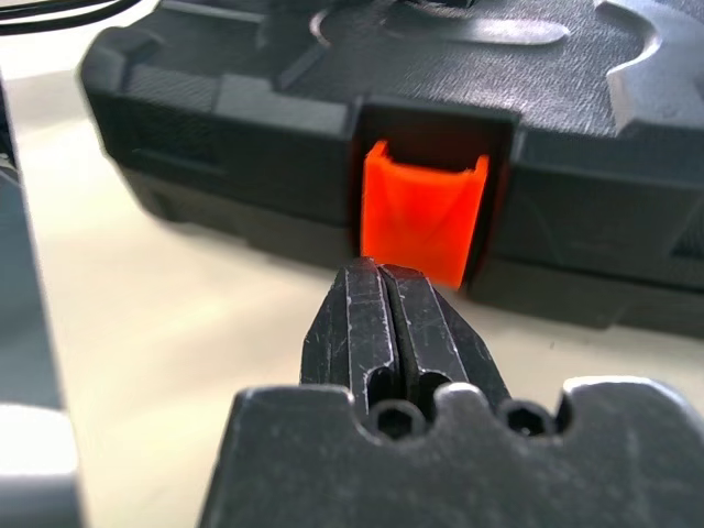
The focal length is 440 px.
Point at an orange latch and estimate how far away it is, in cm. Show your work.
Pixel: (424, 216)
Endpoints: (361, 199), (476, 223)
Size in the image = √((476 − 361)² + (223 − 199)²) = 117 px
True size ≈ 2.9 cm
Distance = focal length × true size / size in the image = 440 × 2.9 / 117 = 10.9 cm
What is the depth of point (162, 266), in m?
0.157
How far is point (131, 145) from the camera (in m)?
0.136
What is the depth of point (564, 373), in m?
0.122
